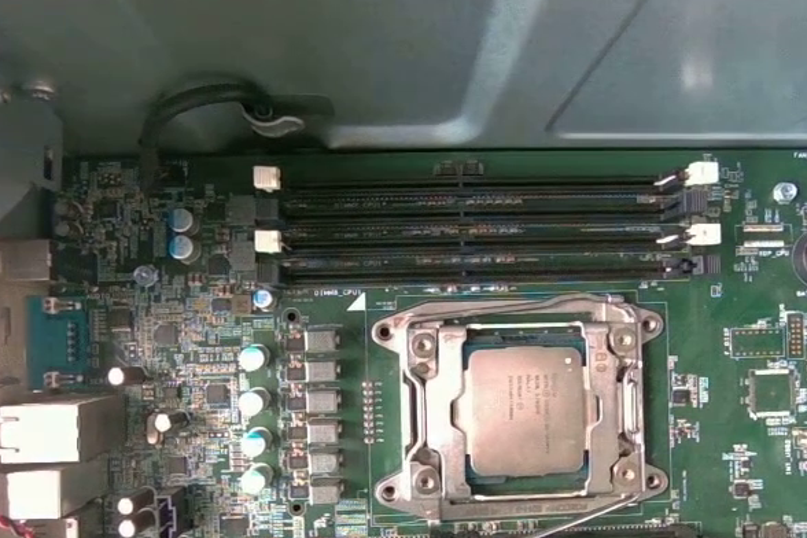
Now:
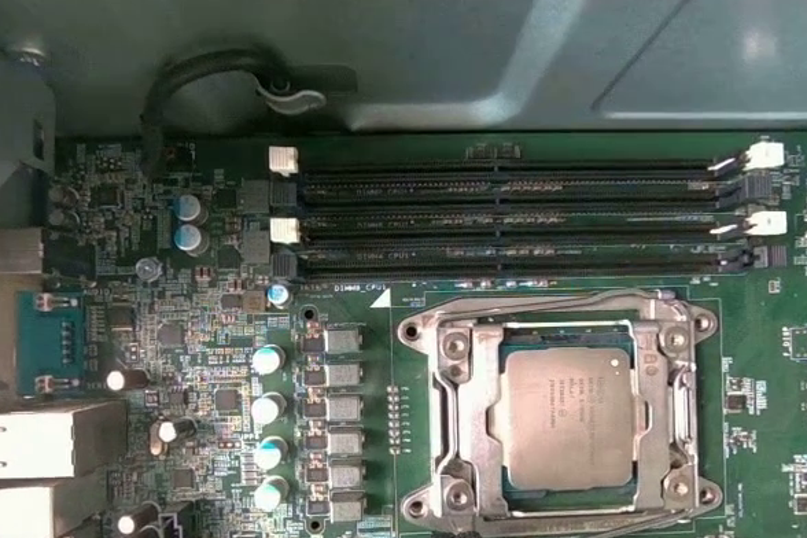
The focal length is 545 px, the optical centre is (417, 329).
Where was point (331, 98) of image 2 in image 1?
[311, 121]
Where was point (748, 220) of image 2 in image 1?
[688, 231]
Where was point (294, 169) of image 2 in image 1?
[276, 186]
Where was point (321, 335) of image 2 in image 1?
[302, 335]
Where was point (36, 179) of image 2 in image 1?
[44, 195]
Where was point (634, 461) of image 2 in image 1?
[586, 450]
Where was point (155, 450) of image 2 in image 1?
[152, 440]
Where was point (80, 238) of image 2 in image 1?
[83, 247]
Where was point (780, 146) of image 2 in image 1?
[715, 164]
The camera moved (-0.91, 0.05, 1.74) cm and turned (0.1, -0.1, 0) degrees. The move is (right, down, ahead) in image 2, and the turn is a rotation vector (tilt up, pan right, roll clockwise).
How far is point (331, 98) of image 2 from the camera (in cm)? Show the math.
Match in image 1: (311, 121)
Lens distortion: small
Without the rotation = (311, 121) rotated by (-0.1, 0.1, 0) degrees = (312, 122)
Shift in y = 122 - 98 = 24 px
Pixels from centre = 122 - 329 = -207 px
Depth = (focal length · move down - pixels from centre · move ahead) / shift = (545 · 0.05 - (-207) · 1.74) / 24 = (27.25 - (-360.18)) / 24 = 387.43 / 24 = 16.1 cm
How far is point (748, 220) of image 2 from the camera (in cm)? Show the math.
Match in image 1: (688, 231)
Lens distortion: small
Without the rotation = (688, 231) rotated by (-0.1, 0.1, 0) degrees = (689, 232)
Shift in x = 689 - 748 = -59 px
Pixels from centre = 689 - 417 = 272 px
Depth = (focal length · move right - pixels from centre · move ahead) / shift = (545 · (-0.91) - 272 · 1.74) / (-59) = (-495.95 - 473.28) / (-59) = -969.23 / (-59) = 16.4 cm
